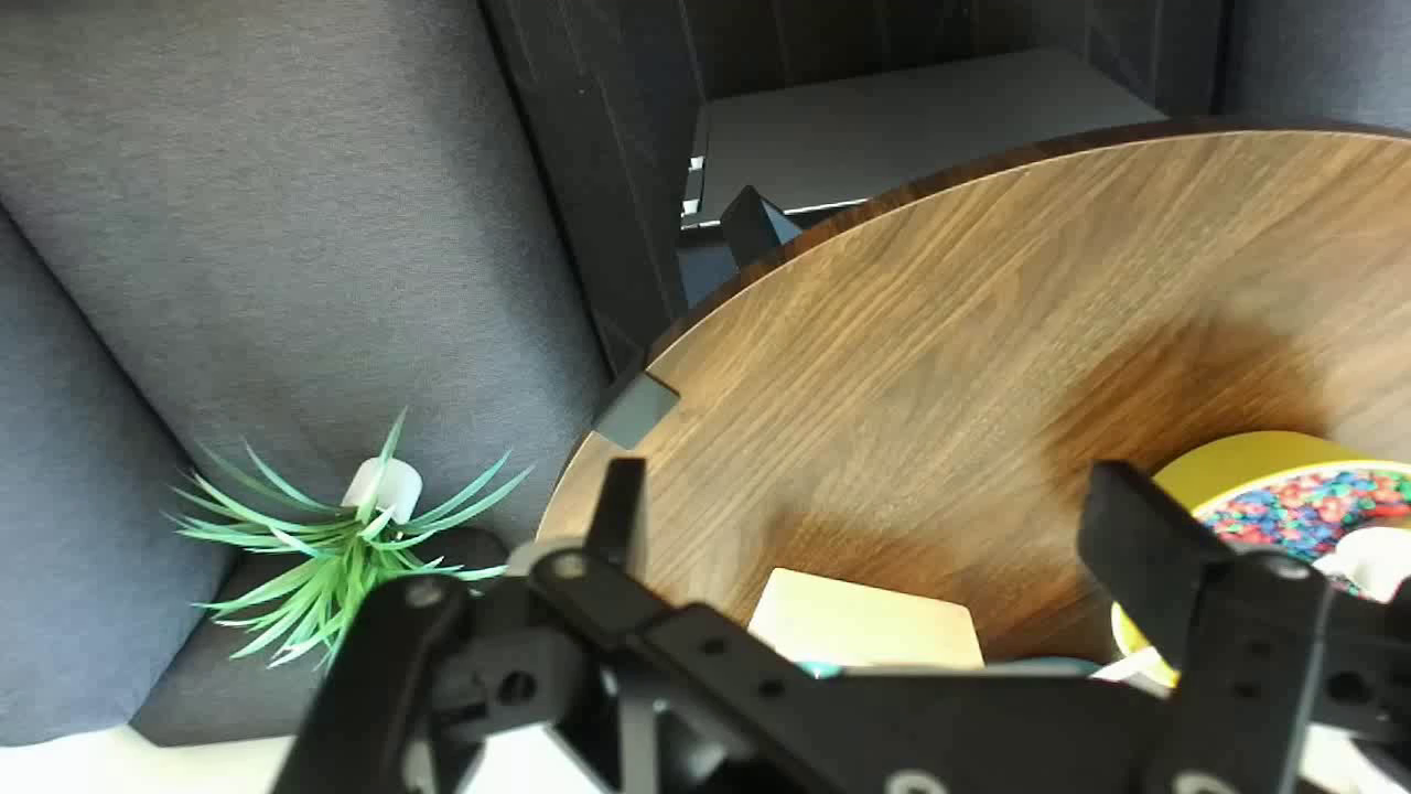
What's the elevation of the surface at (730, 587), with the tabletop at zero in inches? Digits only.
0.0
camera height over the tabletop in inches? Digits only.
14.2
